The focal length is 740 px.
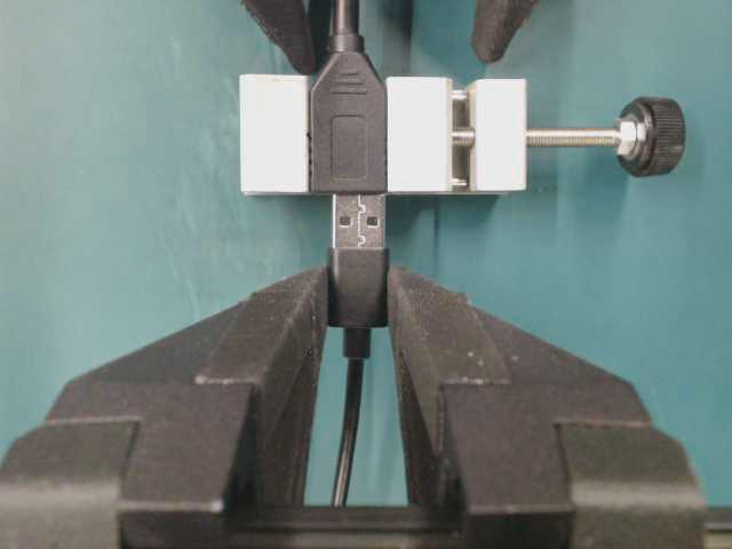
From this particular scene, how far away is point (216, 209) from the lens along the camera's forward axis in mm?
172

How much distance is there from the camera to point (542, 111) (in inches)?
7.18

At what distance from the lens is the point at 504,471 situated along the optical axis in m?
0.07

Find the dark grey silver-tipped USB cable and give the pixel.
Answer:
[357, 246]

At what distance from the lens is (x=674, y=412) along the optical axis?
19.4cm

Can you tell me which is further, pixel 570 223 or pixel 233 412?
pixel 570 223

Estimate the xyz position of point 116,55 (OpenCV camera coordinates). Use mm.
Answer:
(-55, -52, 166)

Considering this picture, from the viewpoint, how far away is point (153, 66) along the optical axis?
0.550 ft

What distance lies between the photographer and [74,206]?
0.17m

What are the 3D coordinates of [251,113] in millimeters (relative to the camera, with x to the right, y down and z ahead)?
(-22, -34, 147)

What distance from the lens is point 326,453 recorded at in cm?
18.1

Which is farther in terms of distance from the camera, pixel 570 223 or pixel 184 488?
pixel 570 223

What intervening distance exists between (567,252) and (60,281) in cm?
12.1

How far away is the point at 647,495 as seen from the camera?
67 millimetres

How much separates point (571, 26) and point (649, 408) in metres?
0.10

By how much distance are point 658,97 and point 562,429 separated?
11.9cm

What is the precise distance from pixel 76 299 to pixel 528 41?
0.404ft
